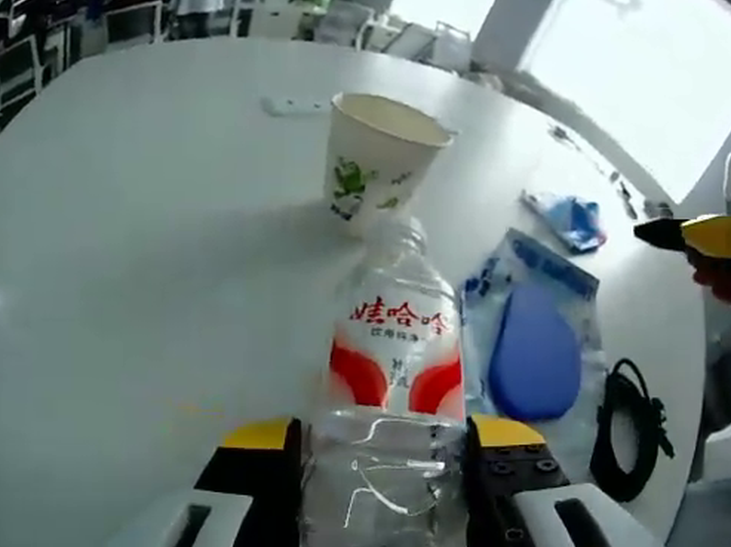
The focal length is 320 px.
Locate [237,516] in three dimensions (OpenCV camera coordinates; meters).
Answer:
(-0.030, 0.055, 0.051)

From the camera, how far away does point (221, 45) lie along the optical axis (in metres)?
0.532

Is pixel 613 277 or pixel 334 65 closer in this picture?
pixel 613 277

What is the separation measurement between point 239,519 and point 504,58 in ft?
10.156

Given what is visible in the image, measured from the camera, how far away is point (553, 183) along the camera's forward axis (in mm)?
467

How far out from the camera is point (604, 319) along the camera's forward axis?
0.249 meters

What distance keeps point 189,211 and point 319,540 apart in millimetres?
197

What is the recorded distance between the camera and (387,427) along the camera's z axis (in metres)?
0.084

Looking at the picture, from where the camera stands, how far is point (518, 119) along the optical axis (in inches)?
31.38

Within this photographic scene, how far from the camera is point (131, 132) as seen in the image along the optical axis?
0.227 meters

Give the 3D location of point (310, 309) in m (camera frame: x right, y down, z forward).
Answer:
(-0.029, 0.019, 0.164)

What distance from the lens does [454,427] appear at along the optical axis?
8.9cm

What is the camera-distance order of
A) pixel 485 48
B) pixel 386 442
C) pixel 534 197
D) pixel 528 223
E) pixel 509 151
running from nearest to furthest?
1. pixel 386 442
2. pixel 528 223
3. pixel 534 197
4. pixel 509 151
5. pixel 485 48

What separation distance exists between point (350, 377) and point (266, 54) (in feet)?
2.232

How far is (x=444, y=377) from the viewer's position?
0.318ft

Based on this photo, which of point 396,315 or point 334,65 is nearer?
point 396,315

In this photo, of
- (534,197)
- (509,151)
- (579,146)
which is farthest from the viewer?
(579,146)

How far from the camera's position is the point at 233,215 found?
0.192m

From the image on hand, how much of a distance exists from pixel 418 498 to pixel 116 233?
21.4cm

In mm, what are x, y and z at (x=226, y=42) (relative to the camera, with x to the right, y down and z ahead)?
(-346, -576, 565)

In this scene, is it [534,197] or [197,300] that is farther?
[534,197]

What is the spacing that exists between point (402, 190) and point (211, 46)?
690 mm

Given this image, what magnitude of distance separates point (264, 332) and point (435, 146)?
131mm
